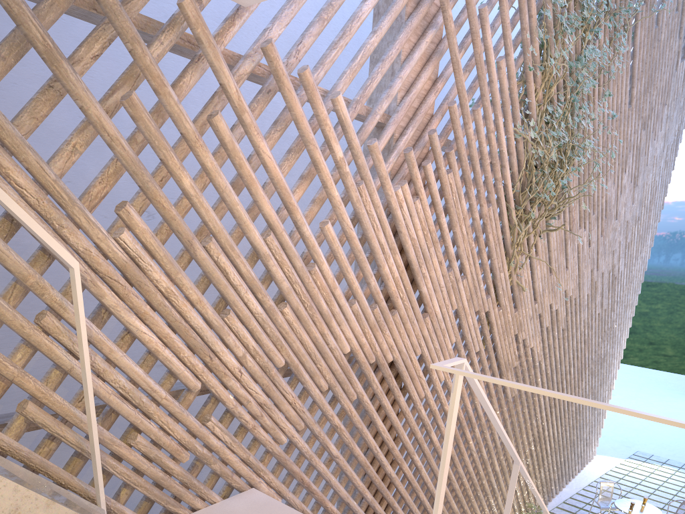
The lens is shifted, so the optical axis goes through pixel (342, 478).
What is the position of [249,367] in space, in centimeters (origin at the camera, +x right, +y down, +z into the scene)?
(-26, -31, 151)

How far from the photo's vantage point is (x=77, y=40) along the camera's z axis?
2.34m

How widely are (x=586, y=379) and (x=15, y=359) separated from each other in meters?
4.77

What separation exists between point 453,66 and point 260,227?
5.39 ft

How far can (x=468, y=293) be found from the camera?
2.46m

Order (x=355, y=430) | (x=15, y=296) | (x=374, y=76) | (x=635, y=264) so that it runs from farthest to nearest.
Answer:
1. (x=635, y=264)
2. (x=355, y=430)
3. (x=374, y=76)
4. (x=15, y=296)

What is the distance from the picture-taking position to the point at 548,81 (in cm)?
250

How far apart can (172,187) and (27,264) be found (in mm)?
2163

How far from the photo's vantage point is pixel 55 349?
42.1 inches

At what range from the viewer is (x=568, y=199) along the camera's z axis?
2.92 meters

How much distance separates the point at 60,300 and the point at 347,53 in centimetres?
325

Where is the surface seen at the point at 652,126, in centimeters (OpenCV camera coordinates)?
(234, -265, 415)

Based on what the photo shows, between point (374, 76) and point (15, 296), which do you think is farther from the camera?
point (374, 76)

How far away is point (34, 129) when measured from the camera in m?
0.99

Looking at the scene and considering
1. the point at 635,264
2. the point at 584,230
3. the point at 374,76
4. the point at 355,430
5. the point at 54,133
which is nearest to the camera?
the point at 374,76

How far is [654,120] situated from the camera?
417 cm

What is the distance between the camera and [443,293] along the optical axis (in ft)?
7.49

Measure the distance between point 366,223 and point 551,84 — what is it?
156cm

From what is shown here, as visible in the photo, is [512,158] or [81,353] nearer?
[81,353]

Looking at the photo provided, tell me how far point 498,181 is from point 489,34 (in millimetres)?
534

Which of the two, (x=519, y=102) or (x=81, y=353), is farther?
(x=519, y=102)

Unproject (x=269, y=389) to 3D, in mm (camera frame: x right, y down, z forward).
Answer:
(-211, -257, 1601)

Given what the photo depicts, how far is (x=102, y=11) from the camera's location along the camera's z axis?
3.48 ft
